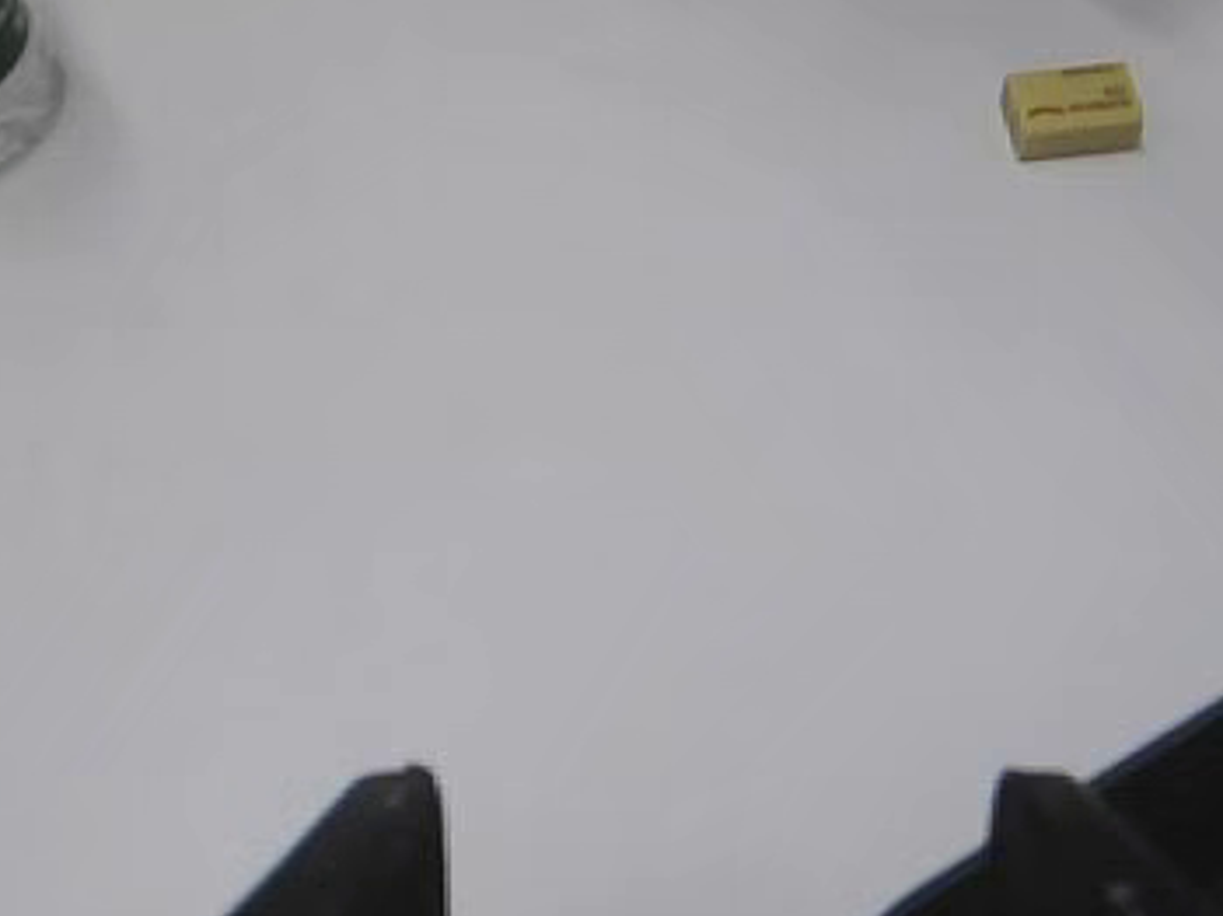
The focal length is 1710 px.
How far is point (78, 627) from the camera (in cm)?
37.1
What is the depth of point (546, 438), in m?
0.398
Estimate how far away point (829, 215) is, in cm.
43.5
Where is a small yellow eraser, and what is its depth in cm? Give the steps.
Position in the image: (1077, 110)
Opposite edges: (1008, 118), (1140, 104)
Span in pixels = sqrt((1140 - 1008)**2 + (118 - 104)**2) = 133 px
Physical span ~ 3.4 cm
Distance from the camera = focal length * physical span / span in pixels = 1710 * 3.4 / 133 = 43.7 cm
